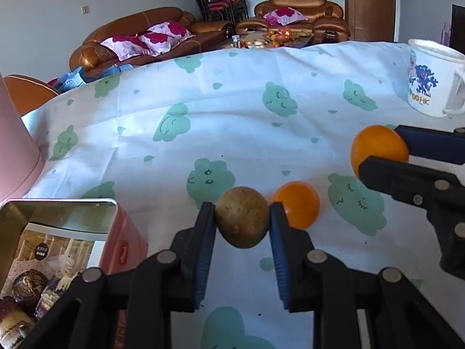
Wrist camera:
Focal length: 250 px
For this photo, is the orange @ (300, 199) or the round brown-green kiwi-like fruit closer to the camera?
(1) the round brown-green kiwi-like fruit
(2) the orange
(1) the round brown-green kiwi-like fruit

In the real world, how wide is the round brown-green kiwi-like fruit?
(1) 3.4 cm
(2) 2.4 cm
(2) 2.4 cm

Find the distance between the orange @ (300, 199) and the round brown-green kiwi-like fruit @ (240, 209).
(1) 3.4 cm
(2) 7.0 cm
(2) 7.0 cm

